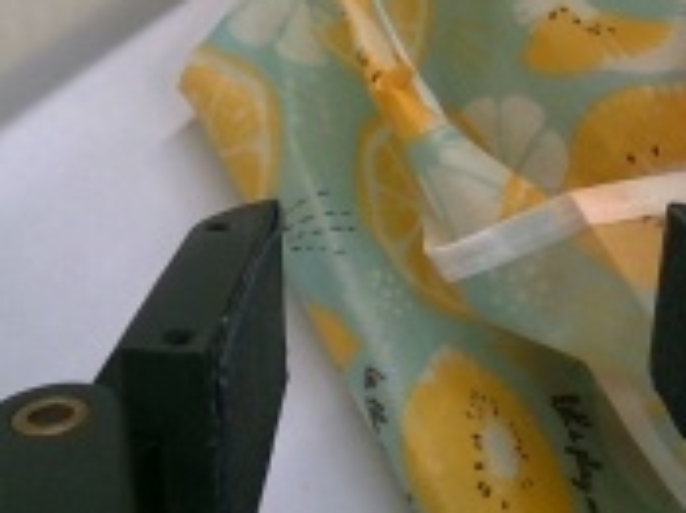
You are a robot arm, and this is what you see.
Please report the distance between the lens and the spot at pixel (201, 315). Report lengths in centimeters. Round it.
About 8cm

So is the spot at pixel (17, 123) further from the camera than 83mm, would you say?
Yes

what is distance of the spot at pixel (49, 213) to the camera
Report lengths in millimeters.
About 187mm

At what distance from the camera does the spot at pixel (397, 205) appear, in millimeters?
About 178mm

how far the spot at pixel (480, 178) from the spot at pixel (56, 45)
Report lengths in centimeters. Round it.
About 11cm

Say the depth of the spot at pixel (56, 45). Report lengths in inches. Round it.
About 8in

